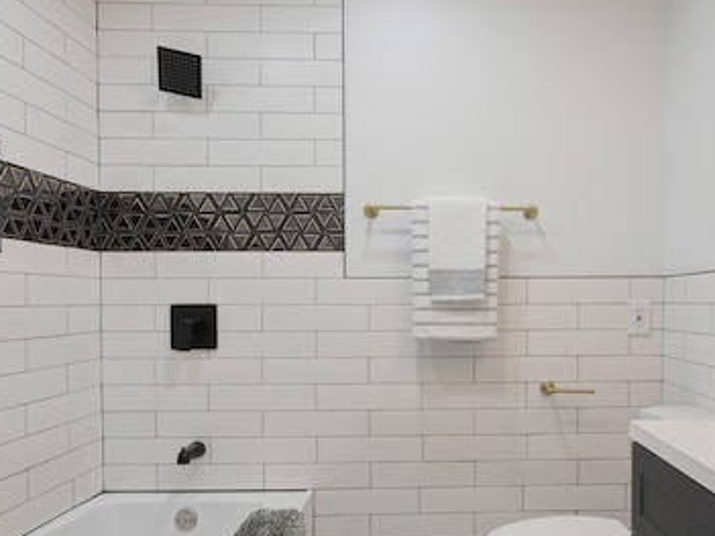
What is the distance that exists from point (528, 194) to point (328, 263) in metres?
0.82

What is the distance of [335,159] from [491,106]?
641 millimetres

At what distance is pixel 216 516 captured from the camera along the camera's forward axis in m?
2.42

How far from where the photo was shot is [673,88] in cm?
230

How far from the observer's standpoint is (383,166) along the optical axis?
248cm

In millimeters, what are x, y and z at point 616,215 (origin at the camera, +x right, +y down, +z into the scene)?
(1024, -211, 2376)

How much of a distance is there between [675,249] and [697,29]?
0.78 m

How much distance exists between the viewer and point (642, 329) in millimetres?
2325

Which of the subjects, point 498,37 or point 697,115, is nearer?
point 697,115

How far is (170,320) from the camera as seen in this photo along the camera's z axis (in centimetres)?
257

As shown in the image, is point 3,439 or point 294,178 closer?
point 3,439

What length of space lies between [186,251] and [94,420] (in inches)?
28.4

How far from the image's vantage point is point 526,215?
236 cm

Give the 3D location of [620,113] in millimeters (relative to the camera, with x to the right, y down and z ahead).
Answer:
(1036, -610, 2385)

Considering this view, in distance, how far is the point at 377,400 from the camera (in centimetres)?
245

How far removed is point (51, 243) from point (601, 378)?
2.02 meters

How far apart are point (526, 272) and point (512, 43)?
0.89 m

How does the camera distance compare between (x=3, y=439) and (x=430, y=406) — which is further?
(x=430, y=406)

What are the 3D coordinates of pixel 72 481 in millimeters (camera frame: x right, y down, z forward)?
(-986, 765, 2395)

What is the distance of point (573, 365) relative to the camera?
2359 mm

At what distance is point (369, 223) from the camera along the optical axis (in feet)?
8.14
